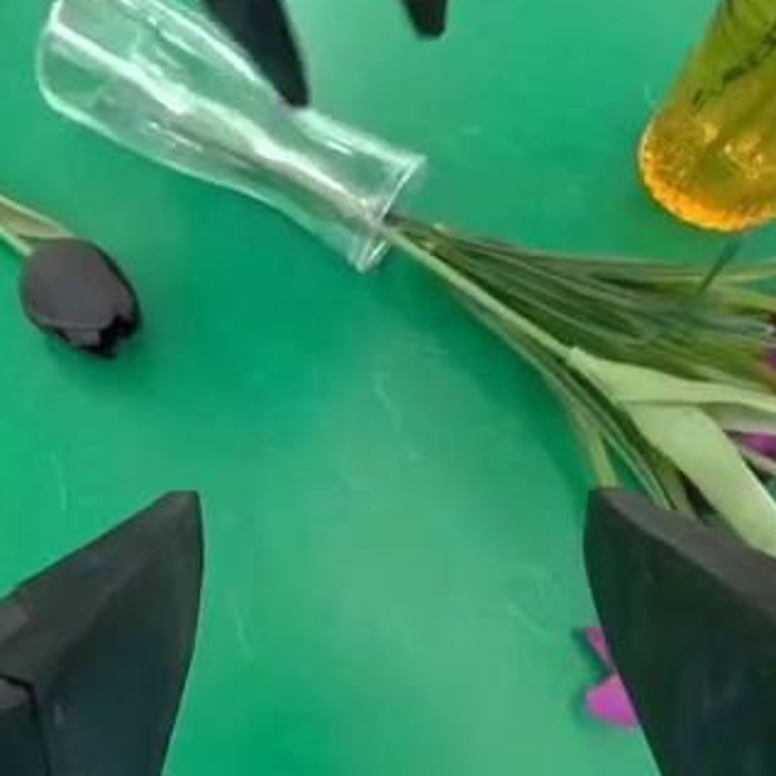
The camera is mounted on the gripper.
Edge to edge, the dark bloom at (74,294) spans 4.2 cm.
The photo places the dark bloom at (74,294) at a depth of 26.9 cm.
